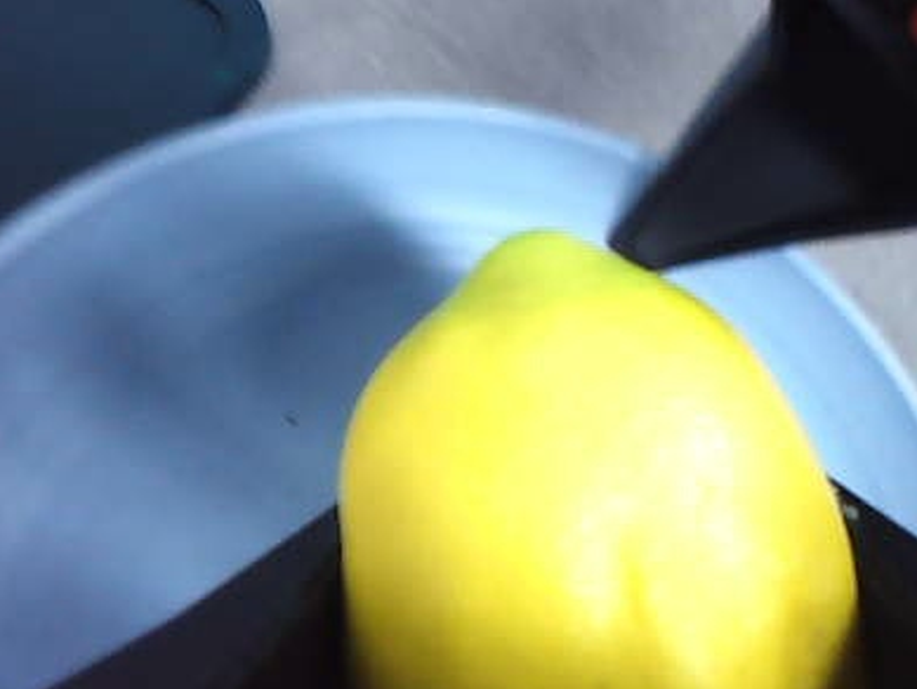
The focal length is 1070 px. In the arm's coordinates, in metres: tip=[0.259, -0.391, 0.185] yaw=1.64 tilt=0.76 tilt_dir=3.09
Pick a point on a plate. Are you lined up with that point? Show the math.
Plate: at (114, 416)
Spot straight below the gripper: (599, 515)
Offset right in the picture: about -0.093 m
Offset up in the picture: about 0.041 m
Picture right, in the arm's axes = (cos(yaw), sin(yaw)) = (cos(1.64), sin(1.64)) = (-0.069, 0.998)
Picture up, in the arm's axes = (-sin(yaw), cos(yaw)) = (-0.998, -0.069)
Move = offset right * picture right + offset up * picture up = -0.093 * (-0.069, 0.998) + 0.041 * (-0.998, -0.069) = (-0.035, -0.096) m
New position = tip + move = (0.259, -0.391) + (-0.035, -0.096) = (0.224, -0.487) m
Distance to move = sqrt((-0.035)^2 + (-0.096)^2) = 0.102 m
Lined up (within 0.02 m)? 0.102 >= 0.02, so no
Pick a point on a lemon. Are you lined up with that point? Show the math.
Lemon: at (597, 558)
Spot straight below the gripper: (599, 515)
Offset right in the picture: about -0.005 m
Offset up in the picture: about -0.012 m
Picture right, in the arm's axes = (cos(yaw), sin(yaw)) = (cos(1.64), sin(1.64)) = (-0.069, 0.998)
Picture up, in the arm's axes = (-sin(yaw), cos(yaw)) = (-0.998, -0.069)
Move = offset right * picture right + offset up * picture up = -0.005 * (-0.069, 0.998) + (-0.012) * (-0.998, -0.069) = (0.012, -0.004) m
New position = tip + move = (0.259, -0.391) + (0.012, -0.004) = (0.271, -0.395) m
Distance to move = sqrt(0.012^2 + (-0.004)^2) = 0.013 m
Lined up (within 0.02 m)? 0.013 < 0.02, so yes
